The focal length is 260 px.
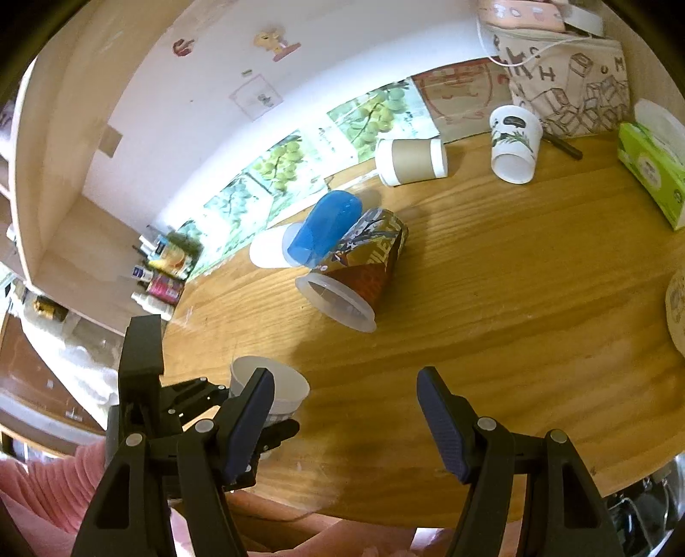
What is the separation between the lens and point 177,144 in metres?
0.375

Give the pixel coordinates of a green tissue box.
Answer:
(651, 167)

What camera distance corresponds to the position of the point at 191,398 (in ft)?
0.679

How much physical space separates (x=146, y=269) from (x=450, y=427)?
2.423 feet

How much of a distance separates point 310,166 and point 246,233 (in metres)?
0.199

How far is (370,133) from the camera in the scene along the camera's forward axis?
1.299ft

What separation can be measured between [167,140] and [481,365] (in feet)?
2.047

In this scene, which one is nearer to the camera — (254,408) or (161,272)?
(254,408)

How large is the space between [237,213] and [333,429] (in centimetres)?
52.3

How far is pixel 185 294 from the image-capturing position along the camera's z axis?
2.005 feet

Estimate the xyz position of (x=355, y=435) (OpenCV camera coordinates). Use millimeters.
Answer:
(9, 127, 232)

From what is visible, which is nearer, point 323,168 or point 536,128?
point 536,128

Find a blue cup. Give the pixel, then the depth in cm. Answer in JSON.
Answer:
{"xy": [326, 227], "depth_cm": 30.3}

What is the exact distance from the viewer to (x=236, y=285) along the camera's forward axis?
46.1cm

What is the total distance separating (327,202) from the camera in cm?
31.5

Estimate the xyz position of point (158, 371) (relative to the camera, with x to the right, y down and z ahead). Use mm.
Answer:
(-100, 36, 112)

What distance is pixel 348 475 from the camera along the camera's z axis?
216mm

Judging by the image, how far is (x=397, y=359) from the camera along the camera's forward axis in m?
0.244

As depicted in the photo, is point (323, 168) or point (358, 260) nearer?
point (358, 260)
